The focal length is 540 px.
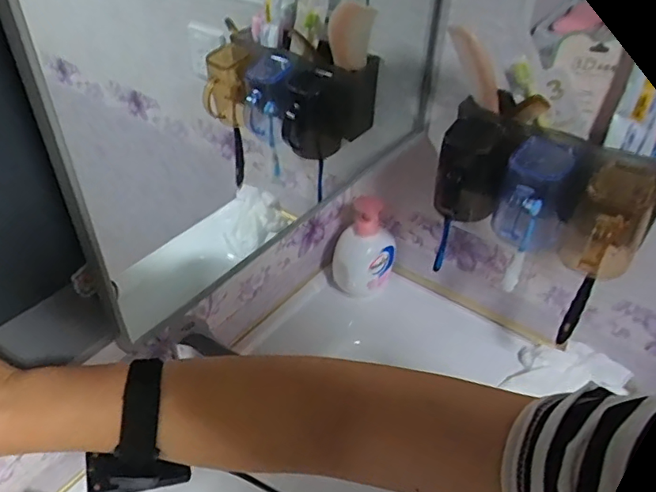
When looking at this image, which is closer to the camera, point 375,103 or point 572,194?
point 572,194

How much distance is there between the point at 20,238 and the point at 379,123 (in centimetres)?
52.4

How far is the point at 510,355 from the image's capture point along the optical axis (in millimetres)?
793

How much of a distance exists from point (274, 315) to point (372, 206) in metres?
0.22

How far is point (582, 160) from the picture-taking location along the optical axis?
56.2cm

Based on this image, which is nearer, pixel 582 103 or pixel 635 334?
pixel 582 103

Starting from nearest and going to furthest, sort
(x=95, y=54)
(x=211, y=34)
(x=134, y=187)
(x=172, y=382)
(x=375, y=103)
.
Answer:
1. (x=172, y=382)
2. (x=375, y=103)
3. (x=211, y=34)
4. (x=95, y=54)
5. (x=134, y=187)

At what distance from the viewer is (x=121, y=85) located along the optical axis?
1.25 m

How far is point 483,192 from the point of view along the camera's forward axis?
0.61 meters

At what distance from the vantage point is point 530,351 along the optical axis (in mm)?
795

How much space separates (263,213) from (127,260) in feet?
2.35

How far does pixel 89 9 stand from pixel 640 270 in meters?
1.20

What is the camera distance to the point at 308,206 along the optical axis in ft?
3.42

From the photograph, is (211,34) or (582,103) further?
(211,34)

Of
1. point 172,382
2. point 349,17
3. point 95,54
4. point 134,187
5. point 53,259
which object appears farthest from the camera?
point 134,187

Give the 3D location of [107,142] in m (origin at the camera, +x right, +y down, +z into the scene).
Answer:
(-0.573, -0.268, 1.363)

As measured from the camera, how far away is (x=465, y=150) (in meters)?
0.59

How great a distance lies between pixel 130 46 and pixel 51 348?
92.6 cm

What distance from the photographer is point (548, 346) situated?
803 mm

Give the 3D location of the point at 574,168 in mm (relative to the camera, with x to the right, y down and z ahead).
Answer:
(250, -79, 569)

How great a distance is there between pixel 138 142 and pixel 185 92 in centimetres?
27.3

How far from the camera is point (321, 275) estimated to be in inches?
35.81

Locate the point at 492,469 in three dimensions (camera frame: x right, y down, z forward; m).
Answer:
(0.091, 0.124, 0.306)
